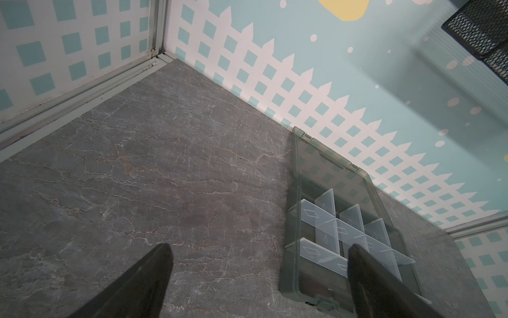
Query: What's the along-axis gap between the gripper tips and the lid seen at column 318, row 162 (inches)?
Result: 14.9 inches
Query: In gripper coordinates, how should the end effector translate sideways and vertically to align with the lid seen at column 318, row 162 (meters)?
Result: 0.180 meters to the right, 0.161 meters down
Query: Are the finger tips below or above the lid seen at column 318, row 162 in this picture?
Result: below
